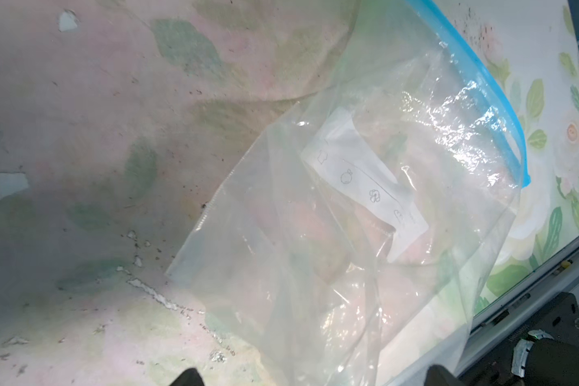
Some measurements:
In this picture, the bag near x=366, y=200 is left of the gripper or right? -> right
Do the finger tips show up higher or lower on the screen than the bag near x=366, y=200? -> lower
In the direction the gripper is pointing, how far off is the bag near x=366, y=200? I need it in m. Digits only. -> 0.142
